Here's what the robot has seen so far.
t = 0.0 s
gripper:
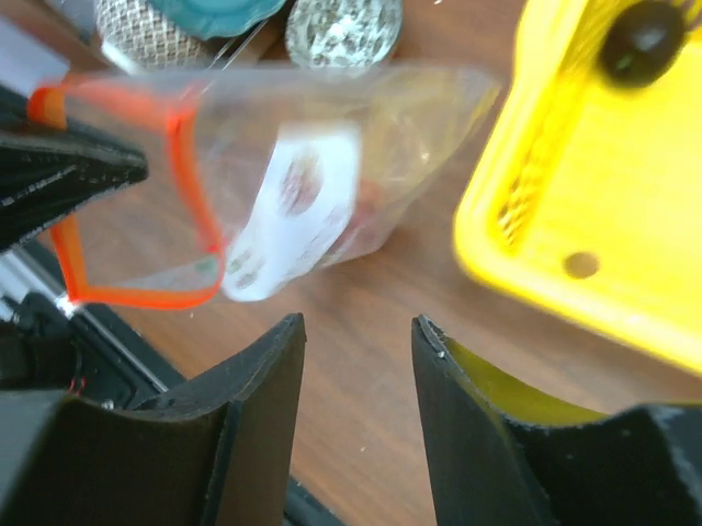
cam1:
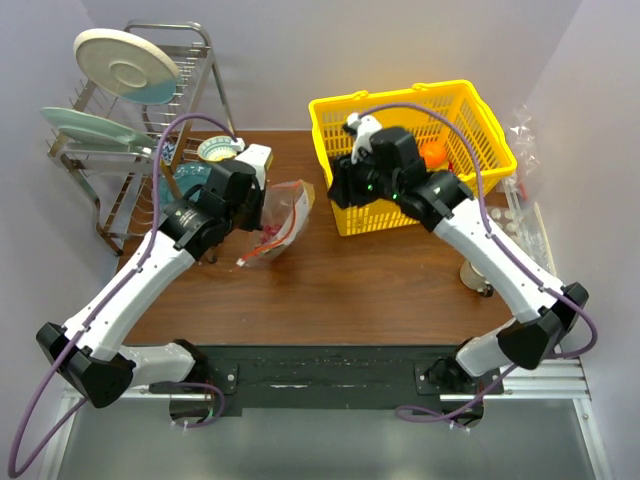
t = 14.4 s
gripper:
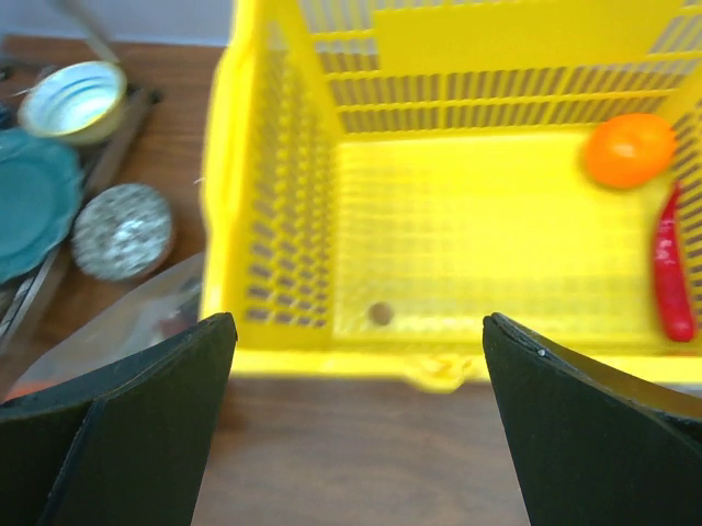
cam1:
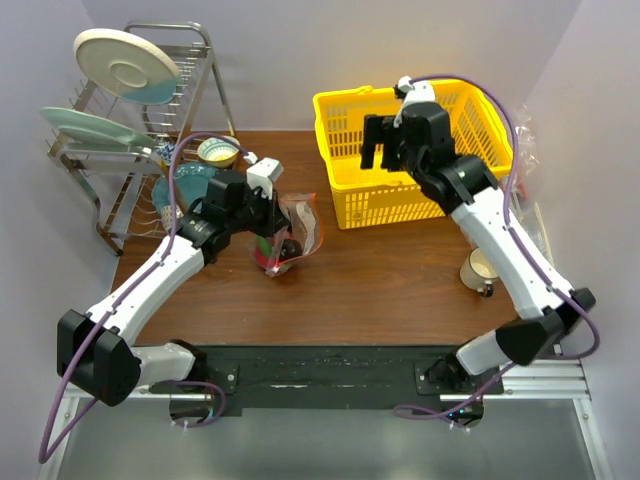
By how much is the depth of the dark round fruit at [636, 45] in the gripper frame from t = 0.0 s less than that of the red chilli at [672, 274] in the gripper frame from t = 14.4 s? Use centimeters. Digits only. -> 8.6
